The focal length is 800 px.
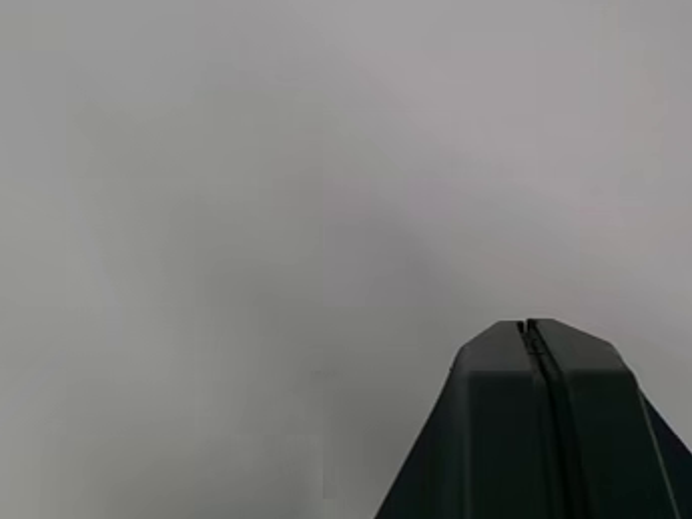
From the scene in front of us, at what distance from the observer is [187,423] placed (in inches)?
4.92

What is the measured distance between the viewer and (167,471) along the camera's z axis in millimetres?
121

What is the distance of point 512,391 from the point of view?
7.0 centimetres

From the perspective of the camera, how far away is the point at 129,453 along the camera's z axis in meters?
0.12

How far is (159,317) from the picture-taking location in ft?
0.45

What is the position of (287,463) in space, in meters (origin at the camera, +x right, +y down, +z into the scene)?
(-0.008, 0.030, 0.117)

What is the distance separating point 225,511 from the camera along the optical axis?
11.5 cm

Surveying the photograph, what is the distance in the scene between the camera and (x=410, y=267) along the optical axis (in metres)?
0.14

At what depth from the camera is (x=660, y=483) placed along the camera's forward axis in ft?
0.20

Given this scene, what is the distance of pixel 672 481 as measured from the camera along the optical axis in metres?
0.06

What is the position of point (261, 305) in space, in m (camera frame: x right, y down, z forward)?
(-0.014, 0.008, 0.136)

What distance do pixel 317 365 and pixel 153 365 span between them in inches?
1.08

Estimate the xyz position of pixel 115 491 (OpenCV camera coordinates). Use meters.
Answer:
(-0.034, 0.034, 0.120)
